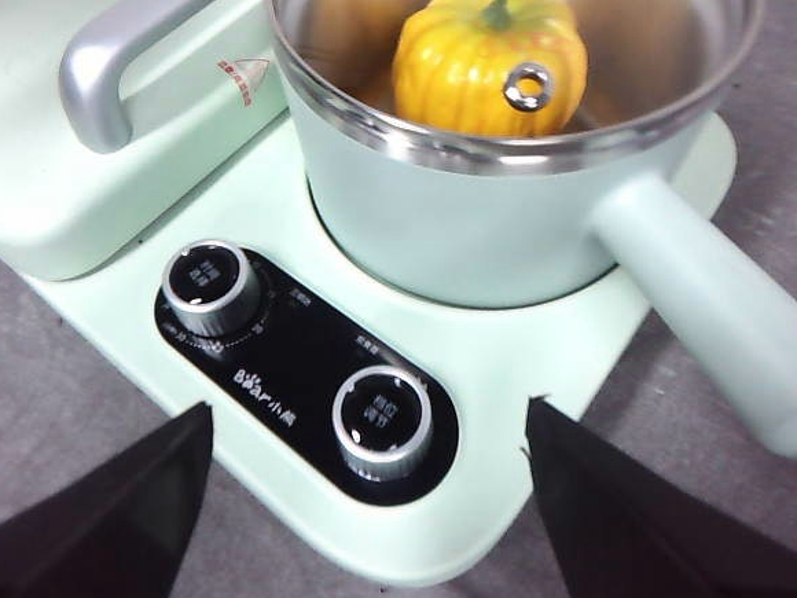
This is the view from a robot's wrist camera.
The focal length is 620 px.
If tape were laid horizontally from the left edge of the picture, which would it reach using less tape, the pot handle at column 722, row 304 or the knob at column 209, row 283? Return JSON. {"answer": "the knob"}
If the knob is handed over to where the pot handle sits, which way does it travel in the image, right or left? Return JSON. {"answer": "right"}
